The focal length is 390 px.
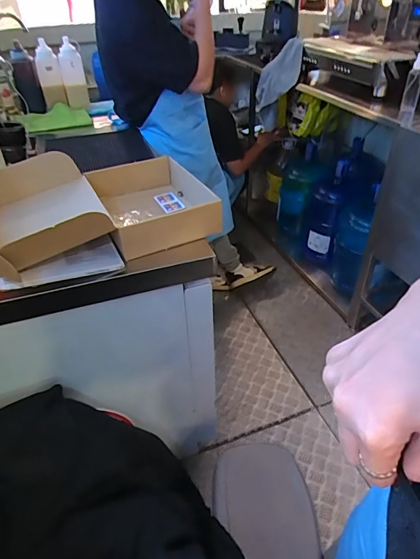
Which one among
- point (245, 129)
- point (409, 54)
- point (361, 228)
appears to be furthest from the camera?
point (245, 129)

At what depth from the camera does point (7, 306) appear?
64.9cm

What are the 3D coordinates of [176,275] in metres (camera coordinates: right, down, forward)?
(-0.061, -0.008, 0.728)

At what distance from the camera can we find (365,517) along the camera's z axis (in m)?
0.459

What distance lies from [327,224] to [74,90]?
1155mm

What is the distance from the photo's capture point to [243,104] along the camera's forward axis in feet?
7.841

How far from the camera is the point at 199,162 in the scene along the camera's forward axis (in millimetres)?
1348

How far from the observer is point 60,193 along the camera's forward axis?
0.809m

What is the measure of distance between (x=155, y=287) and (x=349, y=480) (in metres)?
0.890

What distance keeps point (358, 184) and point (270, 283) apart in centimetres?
59.4

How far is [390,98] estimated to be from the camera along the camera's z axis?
133.5 cm

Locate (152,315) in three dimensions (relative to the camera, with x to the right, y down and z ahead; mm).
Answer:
(-112, 71, 777)

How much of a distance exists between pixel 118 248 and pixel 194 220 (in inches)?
5.98

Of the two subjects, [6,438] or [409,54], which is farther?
[409,54]

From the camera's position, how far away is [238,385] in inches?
57.07

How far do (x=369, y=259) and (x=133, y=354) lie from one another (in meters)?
1.029

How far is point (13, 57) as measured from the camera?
4.194 feet

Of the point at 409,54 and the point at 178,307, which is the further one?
the point at 409,54

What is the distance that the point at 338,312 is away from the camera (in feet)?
5.707

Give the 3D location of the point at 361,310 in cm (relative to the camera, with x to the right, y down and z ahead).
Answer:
(63.0, 12.9, 163.6)

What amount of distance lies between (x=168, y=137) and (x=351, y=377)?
1.149 m

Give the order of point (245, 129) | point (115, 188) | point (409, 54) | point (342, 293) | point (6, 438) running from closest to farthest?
point (6, 438)
point (115, 188)
point (409, 54)
point (342, 293)
point (245, 129)
